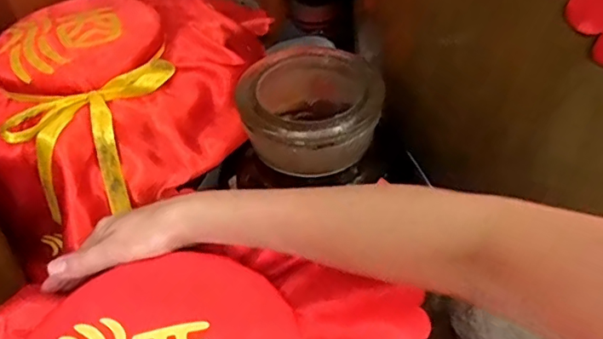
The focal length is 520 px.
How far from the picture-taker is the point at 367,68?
517mm

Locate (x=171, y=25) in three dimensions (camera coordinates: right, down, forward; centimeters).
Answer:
(-15.8, -17.6, 63.2)

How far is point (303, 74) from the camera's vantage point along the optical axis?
0.55 metres

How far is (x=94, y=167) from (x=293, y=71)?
23.0 cm

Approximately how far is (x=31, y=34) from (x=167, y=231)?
0.36 meters

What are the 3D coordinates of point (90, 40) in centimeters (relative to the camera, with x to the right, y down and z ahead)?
(-23.3, -14.2, 57.2)

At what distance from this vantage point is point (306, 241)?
1.160 ft

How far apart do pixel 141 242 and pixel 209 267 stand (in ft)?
0.18

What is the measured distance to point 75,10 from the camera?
2.101ft

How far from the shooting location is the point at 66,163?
0.52 m

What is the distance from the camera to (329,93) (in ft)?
1.80

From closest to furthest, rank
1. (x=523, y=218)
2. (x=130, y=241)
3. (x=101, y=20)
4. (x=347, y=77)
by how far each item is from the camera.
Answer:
(x=523, y=218)
(x=130, y=241)
(x=347, y=77)
(x=101, y=20)

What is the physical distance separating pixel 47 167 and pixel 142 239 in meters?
0.20

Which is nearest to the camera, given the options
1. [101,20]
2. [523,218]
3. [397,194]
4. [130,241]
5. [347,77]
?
[523,218]

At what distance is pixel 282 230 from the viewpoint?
0.36 metres

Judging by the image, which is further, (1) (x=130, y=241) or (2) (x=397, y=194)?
(1) (x=130, y=241)

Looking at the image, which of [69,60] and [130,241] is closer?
[130,241]

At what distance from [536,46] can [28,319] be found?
0.46 m

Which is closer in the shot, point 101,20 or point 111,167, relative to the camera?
point 111,167

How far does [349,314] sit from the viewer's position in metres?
0.37

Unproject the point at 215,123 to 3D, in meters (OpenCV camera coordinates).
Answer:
(-0.096, -0.051, 0.580)

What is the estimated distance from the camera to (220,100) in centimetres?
58.7

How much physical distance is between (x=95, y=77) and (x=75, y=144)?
76mm
